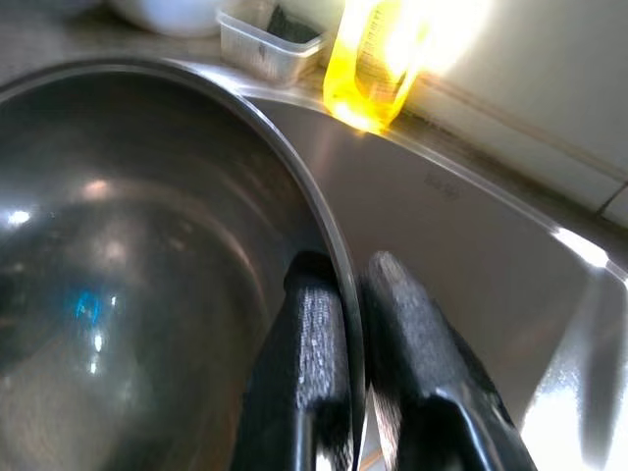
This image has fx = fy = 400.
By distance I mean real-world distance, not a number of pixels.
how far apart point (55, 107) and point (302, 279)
Roughly 10.2 centimetres.

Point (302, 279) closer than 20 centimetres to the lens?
yes

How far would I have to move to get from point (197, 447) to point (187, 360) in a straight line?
Best guess: 2.6 centimetres.

